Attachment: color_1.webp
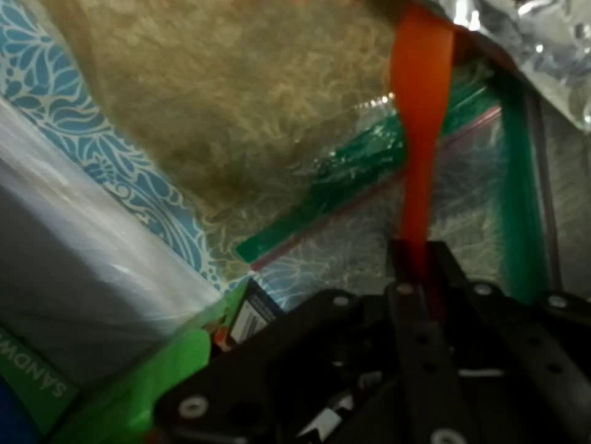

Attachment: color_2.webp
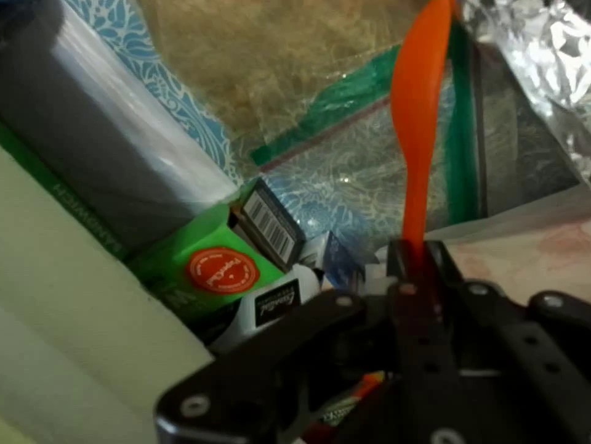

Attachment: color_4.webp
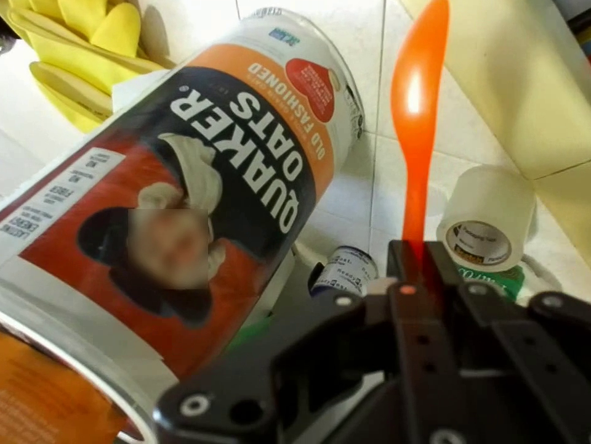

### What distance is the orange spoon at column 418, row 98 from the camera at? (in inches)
5.5 inches

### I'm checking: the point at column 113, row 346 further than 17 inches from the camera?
no

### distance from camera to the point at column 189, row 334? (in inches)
7.8 inches

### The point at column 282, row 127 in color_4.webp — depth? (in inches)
10.0 inches

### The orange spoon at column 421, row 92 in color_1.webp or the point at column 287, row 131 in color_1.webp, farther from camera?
the point at column 287, row 131 in color_1.webp

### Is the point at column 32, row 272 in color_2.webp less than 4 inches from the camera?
no

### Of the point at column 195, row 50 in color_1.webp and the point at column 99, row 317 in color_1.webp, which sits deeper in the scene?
the point at column 99, row 317 in color_1.webp

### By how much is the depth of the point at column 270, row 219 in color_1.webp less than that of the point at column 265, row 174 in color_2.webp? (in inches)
3.2 inches

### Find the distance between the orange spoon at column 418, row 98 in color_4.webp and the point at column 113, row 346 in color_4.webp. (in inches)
5.5 inches

